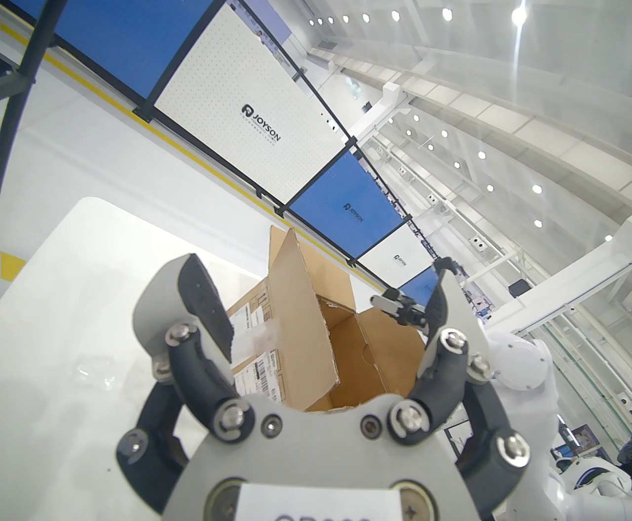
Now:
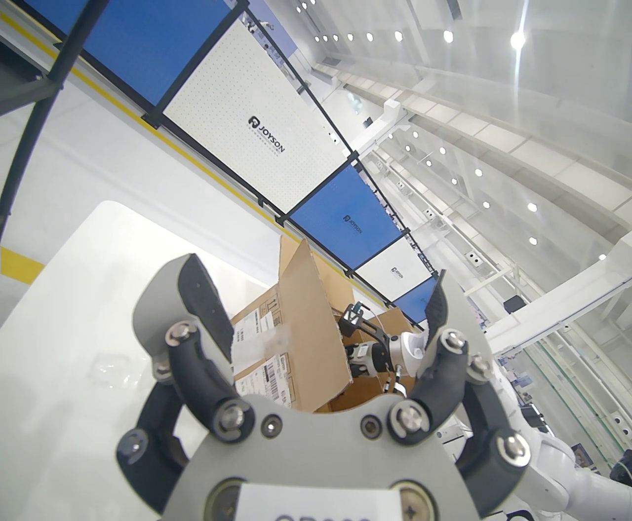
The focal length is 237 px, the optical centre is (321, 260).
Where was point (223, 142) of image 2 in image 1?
[217, 133]
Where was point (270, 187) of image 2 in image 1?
[268, 178]
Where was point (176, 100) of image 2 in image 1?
[166, 92]
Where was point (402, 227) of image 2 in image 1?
[404, 214]
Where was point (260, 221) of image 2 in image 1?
[260, 213]
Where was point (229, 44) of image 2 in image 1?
[218, 29]
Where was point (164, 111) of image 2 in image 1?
[155, 104]
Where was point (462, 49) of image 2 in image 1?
[462, 27]
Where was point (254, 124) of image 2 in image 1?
[247, 113]
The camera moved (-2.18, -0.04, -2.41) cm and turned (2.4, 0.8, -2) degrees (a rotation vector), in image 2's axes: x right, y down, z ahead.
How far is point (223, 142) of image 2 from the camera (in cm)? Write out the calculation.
Same point in image 1: (217, 133)
Lens distortion: small
With the camera's turn undone = (217, 133) rotated by (-2.4, -0.8, 2) degrees = (220, 141)
Shift in x = 220 − 223 = -3 px, too small to triangulate
Depth ≈ 218.3 cm
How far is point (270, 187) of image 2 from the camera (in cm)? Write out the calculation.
Same point in image 1: (268, 178)
Lens distortion: small
With the camera's turn undone = (268, 178) rotated by (-2.4, -0.8, 2) degrees = (268, 187)
Shift in x = 268 − 270 = -2 px, too small to triangulate
Depth ≈ 258.5 cm
